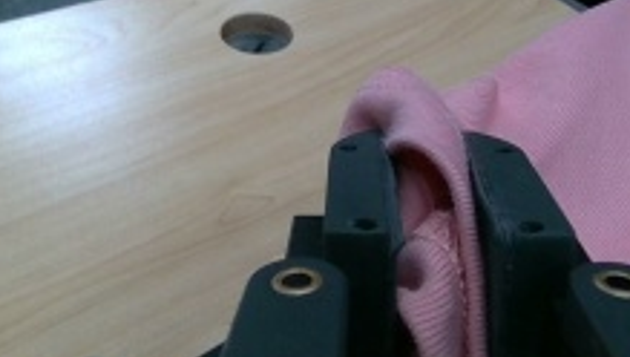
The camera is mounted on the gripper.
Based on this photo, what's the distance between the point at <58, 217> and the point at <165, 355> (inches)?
3.6
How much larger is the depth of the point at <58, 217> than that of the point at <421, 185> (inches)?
8.3
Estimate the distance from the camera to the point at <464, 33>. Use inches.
17.7
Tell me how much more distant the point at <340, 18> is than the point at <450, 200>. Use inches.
13.9
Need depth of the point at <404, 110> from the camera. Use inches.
4.3
